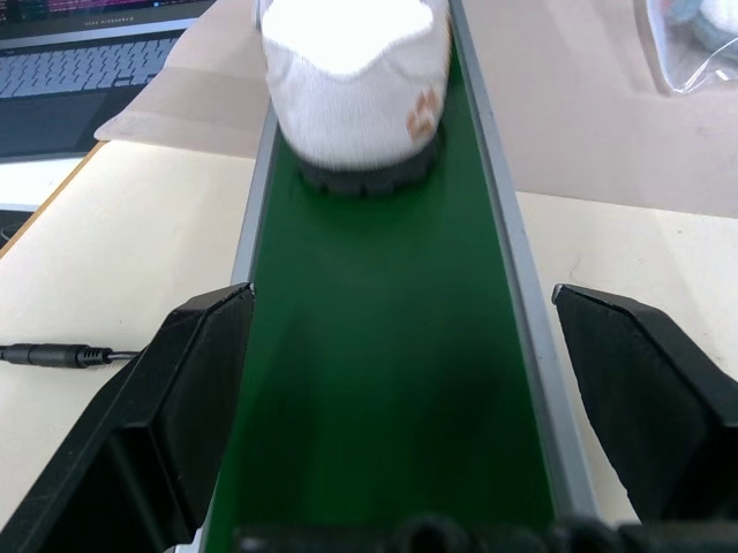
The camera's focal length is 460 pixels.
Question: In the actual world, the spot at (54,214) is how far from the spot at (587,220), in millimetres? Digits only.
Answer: 279

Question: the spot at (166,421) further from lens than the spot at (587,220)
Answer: no

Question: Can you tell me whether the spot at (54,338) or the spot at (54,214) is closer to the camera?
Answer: spot at (54,338)

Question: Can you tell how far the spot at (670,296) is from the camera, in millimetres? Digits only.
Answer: 189

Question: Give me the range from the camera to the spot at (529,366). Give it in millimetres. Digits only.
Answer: 111

